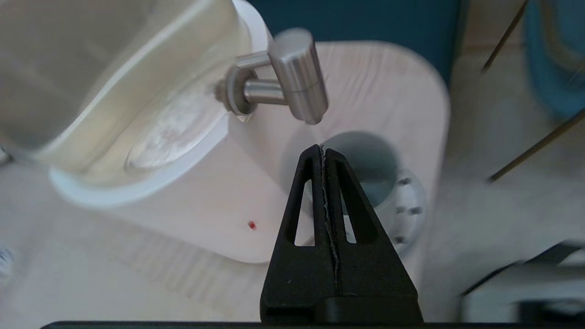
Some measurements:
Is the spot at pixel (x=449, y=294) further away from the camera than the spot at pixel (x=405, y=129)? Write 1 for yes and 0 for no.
1
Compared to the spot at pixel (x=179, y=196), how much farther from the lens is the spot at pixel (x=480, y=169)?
83.0 cm
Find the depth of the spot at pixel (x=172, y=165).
18.5 cm
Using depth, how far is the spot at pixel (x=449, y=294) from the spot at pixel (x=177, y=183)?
97.3 cm
